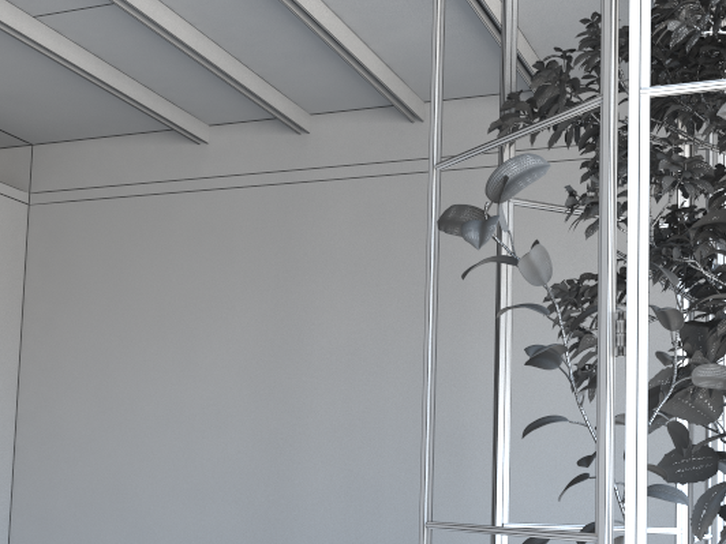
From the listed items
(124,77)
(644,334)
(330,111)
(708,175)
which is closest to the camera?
(644,334)

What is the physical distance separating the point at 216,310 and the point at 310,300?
85cm

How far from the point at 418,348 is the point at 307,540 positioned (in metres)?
1.74

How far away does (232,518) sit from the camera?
963 cm

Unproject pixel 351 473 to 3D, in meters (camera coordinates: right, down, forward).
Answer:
(-0.09, 1.57, 9.35)

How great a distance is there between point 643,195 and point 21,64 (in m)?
6.85

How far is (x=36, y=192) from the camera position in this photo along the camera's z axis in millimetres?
10898

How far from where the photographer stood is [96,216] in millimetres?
10621

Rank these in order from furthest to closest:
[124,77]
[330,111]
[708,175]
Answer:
[330,111] > [124,77] > [708,175]

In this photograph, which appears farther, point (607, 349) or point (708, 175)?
point (708, 175)

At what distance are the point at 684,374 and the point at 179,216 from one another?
7048 millimetres

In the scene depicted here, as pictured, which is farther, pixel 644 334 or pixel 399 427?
pixel 399 427

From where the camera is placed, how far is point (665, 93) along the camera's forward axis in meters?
3.07

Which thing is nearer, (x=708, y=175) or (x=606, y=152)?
(x=606, y=152)

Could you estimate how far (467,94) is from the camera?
9521 mm

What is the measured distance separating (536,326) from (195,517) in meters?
3.16

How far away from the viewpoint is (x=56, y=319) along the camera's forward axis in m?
10.6

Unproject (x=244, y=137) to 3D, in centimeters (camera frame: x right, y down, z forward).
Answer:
(-99, -113, 1023)

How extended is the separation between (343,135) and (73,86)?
7.15 feet

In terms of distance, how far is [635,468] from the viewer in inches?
115

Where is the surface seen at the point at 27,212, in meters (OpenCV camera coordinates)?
(-3.05, -0.56, 10.88)

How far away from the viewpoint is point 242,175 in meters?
10.2

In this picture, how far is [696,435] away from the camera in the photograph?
8.53 m
